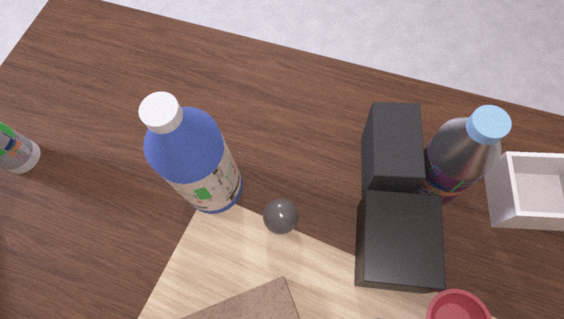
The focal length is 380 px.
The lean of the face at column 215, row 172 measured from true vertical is 0°.
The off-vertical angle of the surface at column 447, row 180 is 0°.
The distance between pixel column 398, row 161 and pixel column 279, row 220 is 137 millimeters.
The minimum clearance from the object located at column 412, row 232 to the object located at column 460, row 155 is 12 millimeters.
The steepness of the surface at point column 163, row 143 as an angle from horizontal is 60°.
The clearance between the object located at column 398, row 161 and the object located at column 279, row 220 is 77 millimeters.
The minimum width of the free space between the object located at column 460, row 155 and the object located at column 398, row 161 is 5 millimeters.
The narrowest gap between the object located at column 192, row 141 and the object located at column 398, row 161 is 142 millimeters.
